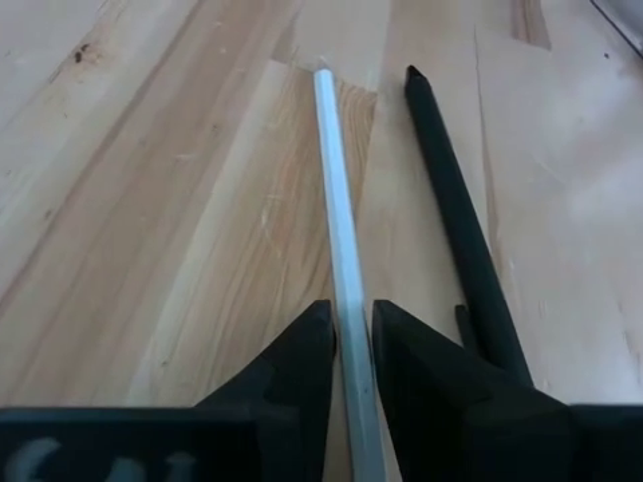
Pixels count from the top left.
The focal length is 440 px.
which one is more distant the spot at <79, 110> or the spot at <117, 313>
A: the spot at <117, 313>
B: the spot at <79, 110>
B
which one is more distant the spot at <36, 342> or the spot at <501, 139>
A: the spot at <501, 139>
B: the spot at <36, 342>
A
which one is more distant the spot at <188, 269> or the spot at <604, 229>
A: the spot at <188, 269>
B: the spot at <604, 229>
B
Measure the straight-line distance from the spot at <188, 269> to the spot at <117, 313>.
1.4 centimetres
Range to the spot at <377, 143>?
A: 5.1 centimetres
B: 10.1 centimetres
B
